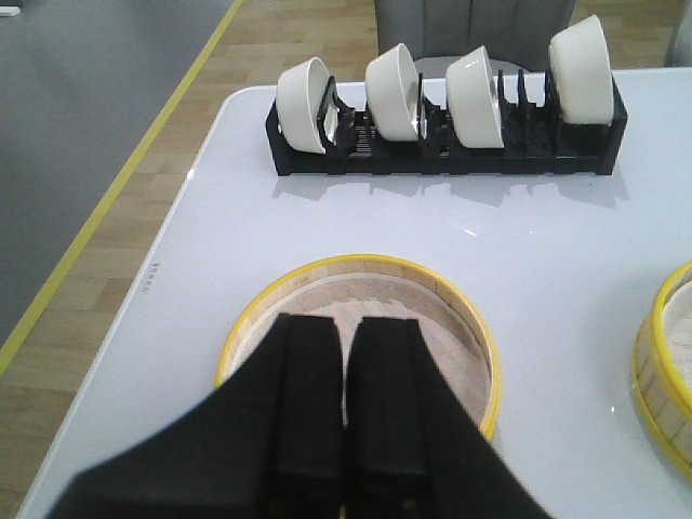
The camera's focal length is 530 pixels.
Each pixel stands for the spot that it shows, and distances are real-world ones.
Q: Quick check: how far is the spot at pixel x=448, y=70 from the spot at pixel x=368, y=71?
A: Approximately 9 centimetres.
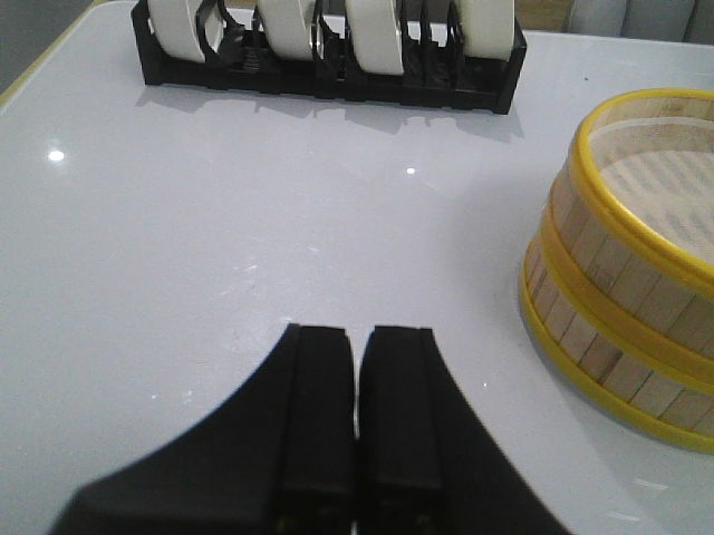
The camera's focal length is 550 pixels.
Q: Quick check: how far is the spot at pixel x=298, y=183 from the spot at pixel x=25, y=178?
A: Approximately 23 centimetres.
